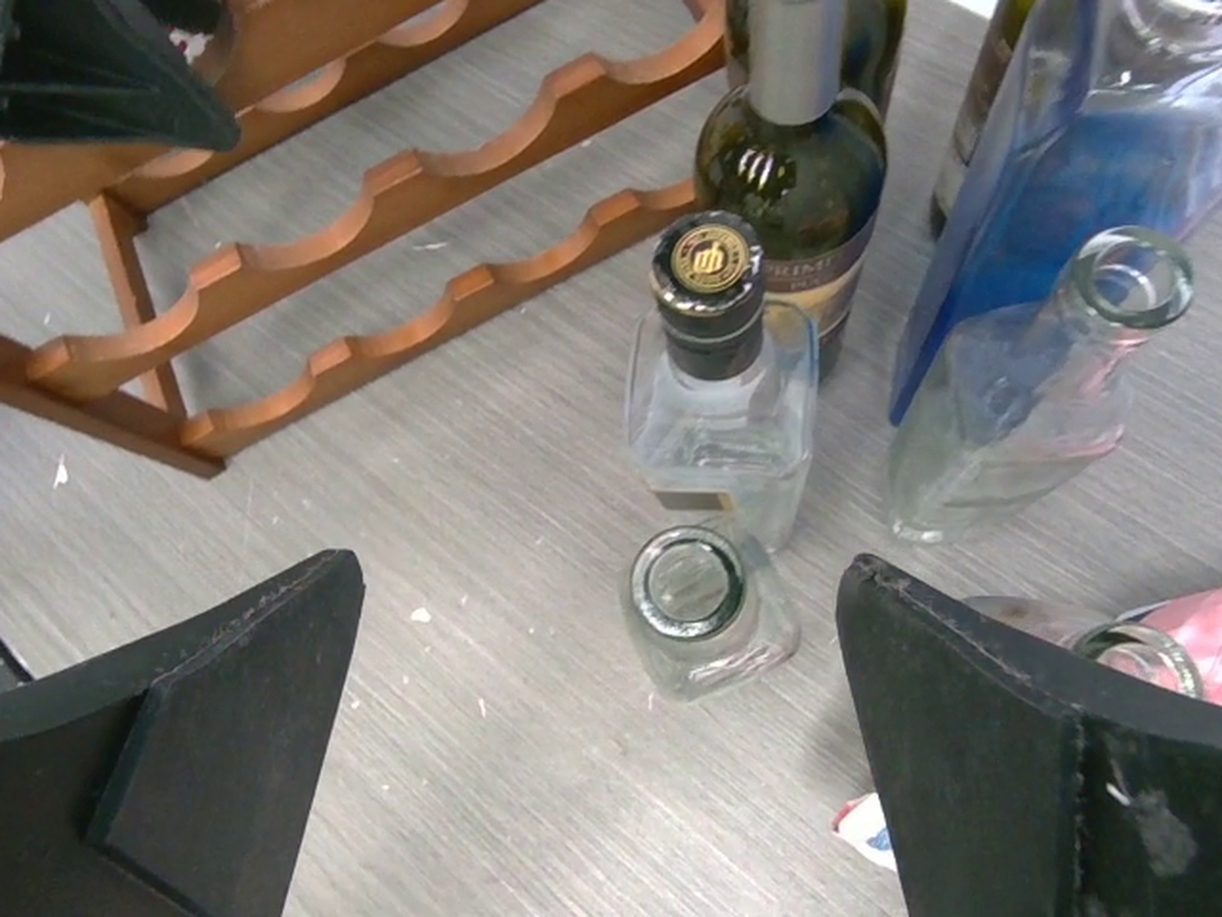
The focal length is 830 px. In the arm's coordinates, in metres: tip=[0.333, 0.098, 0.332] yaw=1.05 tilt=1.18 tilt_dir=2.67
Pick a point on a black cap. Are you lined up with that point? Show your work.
Black cap: at (709, 300)
Going straight down, the gripper lands at: (629, 612)
Offset right in the image ≈ 0.023 m
Offset up in the image ≈ 0.072 m
Image right, in the arm's axes = (cos(yaw), sin(yaw)) = (cos(1.05), sin(1.05)) = (0.498, 0.867)
Image up, in the arm's axes = (-sin(yaw), cos(yaw)) = (-0.867, 0.498)
Move = offset right × image right + offset up × image up = 0.023 × (0.498, 0.867) + 0.072 × (-0.867, 0.498) = (-0.051, 0.056) m
Target = tip + move = (0.333, 0.098) + (-0.051, 0.056) = (0.282, 0.154) m
Length of the move = √((-0.051)² + 0.056²) = 0.076 m
Lined up (within 0.02 m)? 0.076 ≥ 0.02, so no
